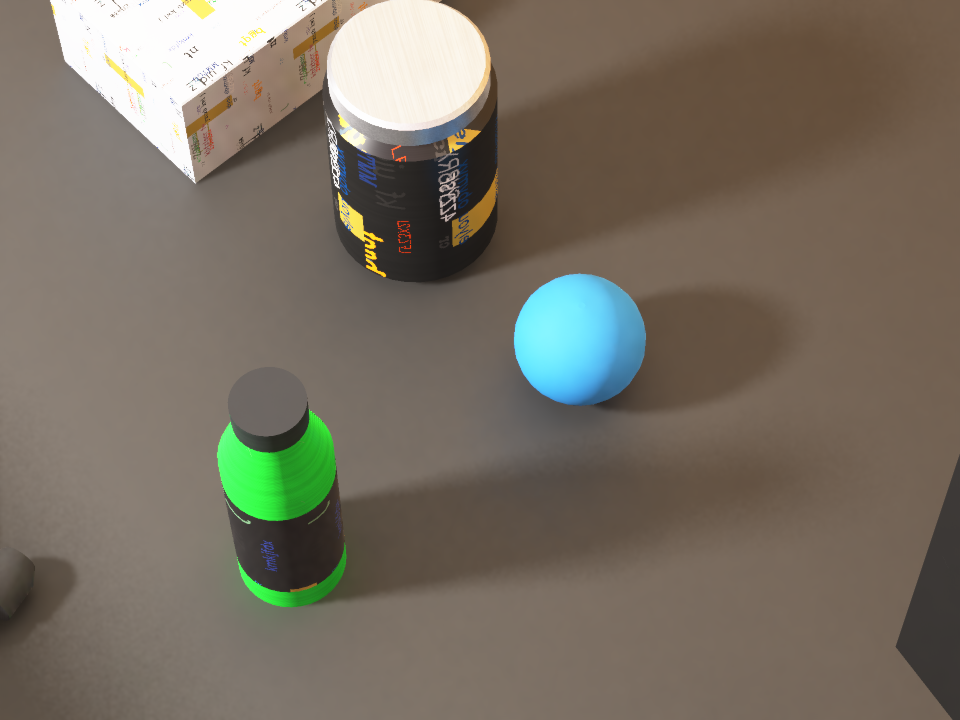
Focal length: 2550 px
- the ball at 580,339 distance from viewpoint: 42.2 inches
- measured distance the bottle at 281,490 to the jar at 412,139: 6.5 inches
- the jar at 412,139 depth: 41.3 inches
